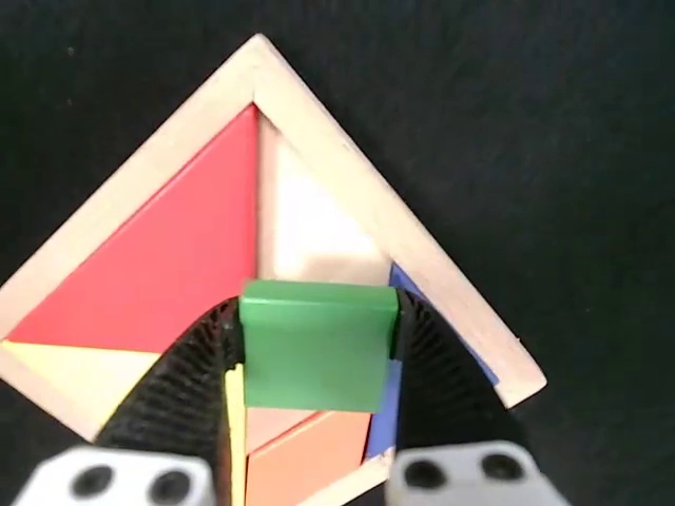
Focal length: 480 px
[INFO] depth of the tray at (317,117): 11.4 cm
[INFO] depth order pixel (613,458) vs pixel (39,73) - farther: pixel (613,458)
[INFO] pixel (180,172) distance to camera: 12.1 cm
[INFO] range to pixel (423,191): 12.6 cm
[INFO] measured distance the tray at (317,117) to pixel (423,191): 3.4 cm
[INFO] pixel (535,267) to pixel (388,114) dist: 6.0 cm
